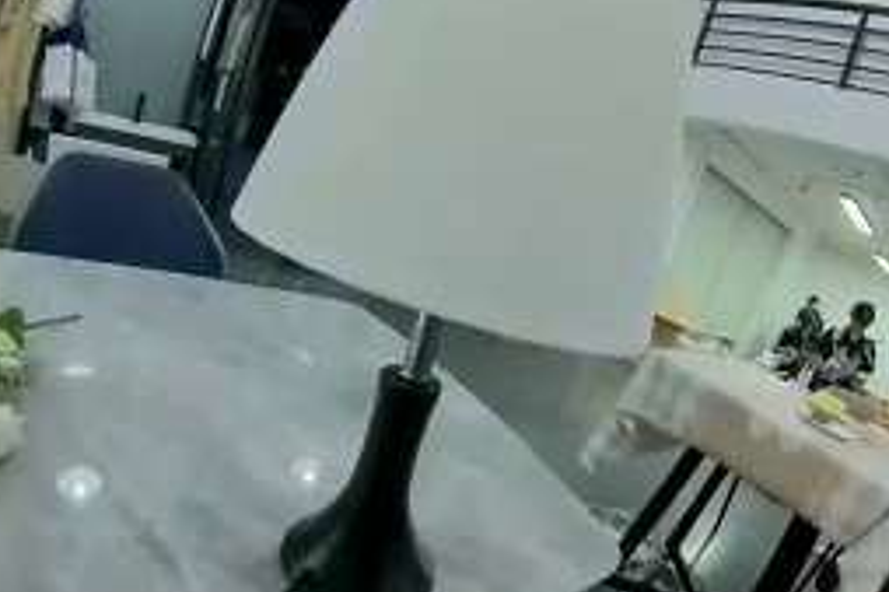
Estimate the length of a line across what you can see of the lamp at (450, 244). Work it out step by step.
Physical span ≈ 17.0 cm
Opposite edges: (271, 140), (634, 352)
Span in the image = √((634 − 271)² + (352 − 140)²) = 420 px
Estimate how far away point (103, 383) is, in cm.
38.3
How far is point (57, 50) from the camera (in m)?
1.816
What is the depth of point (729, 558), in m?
2.022
